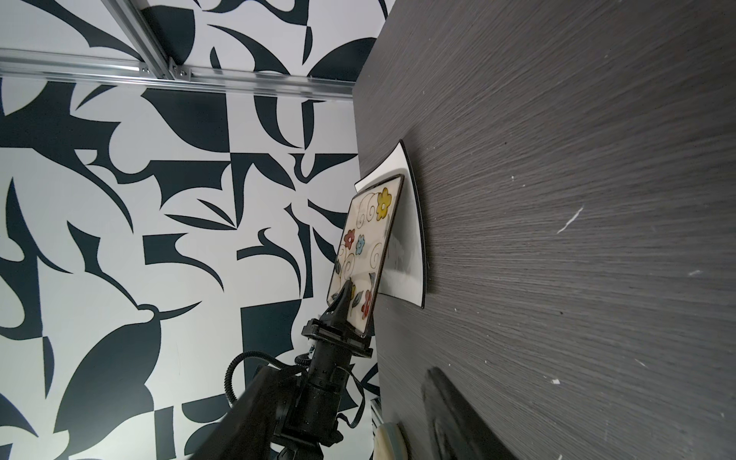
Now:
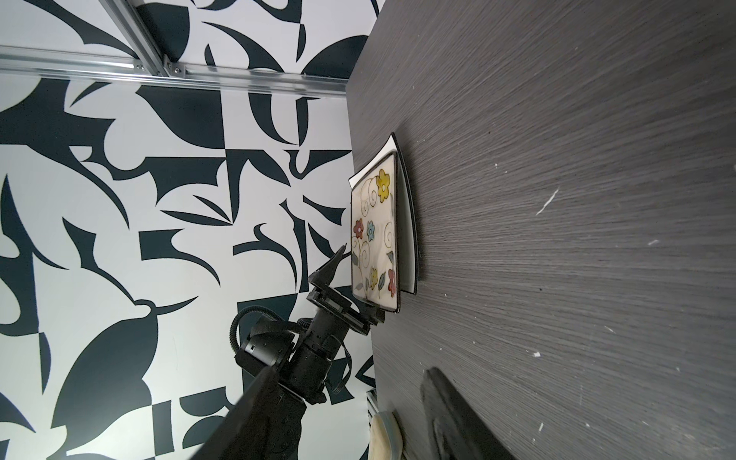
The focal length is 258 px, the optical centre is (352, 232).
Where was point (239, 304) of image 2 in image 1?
[243, 310]
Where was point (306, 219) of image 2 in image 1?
[310, 223]
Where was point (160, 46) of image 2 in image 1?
[165, 49]
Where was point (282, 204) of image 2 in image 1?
[286, 208]
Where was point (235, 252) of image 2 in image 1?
[238, 257]
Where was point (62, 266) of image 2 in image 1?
[66, 270]
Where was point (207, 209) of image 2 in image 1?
[211, 213]
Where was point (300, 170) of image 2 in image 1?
[305, 174]
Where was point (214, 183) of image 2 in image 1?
[218, 187]
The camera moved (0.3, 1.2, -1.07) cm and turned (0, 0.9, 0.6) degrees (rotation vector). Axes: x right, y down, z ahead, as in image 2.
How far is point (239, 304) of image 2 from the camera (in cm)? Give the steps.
Same point in image 1: (243, 310)
Lens distortion: small
Corrected for the turn = (243, 310) rotated by (0, -0.9, -0.6) degrees = (239, 312)
Disparity in y = 312 − 304 = 8 px, too small to triangulate
Estimated depth ≈ 58.1 cm
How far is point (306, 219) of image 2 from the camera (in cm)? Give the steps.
Same point in image 1: (310, 223)
Lens distortion: small
Corrected for the turn = (310, 223) rotated by (0, -0.9, -0.6) degrees = (306, 223)
Disparity in y = 223 − 219 = 4 px, too small to triangulate
Estimated depth ≈ 63.6 cm
